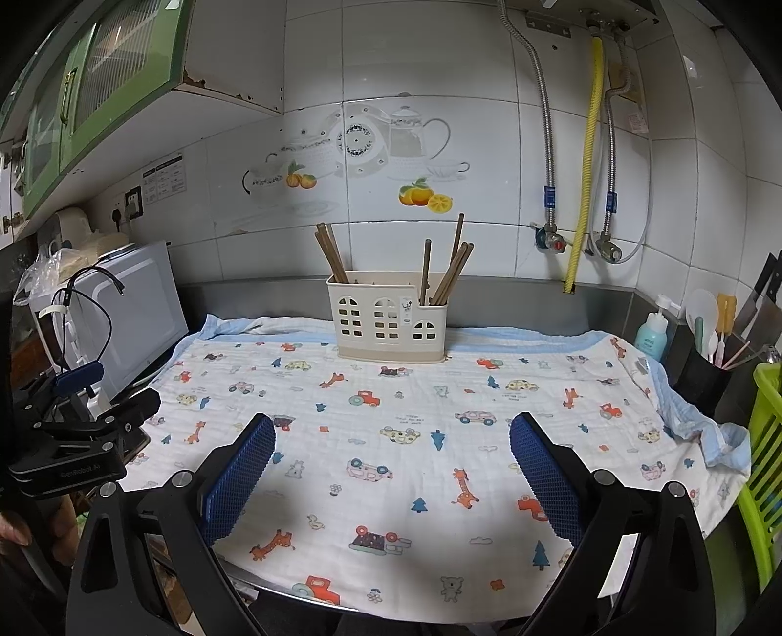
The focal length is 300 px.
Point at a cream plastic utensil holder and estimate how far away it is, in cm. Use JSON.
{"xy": [381, 323], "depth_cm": 48.9}
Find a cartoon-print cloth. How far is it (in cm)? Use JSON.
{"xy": [392, 502], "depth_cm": 28.4}
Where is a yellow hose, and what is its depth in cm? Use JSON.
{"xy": [587, 184], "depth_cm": 41.5}
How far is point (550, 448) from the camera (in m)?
0.084
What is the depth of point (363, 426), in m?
0.389
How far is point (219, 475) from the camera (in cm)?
6.9
